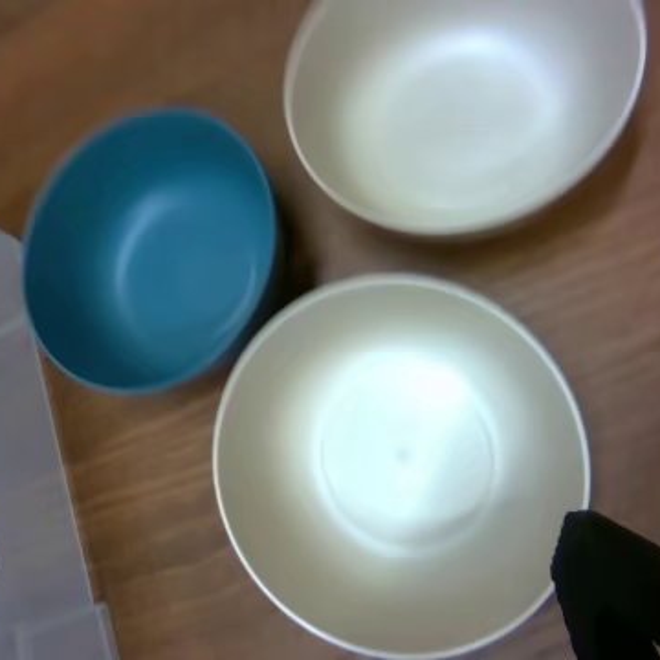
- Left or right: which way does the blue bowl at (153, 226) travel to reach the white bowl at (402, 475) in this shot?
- right
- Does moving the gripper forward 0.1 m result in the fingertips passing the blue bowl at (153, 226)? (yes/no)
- no
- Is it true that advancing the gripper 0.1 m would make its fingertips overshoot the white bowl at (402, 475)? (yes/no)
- no
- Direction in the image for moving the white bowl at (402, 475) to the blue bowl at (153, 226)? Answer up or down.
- up
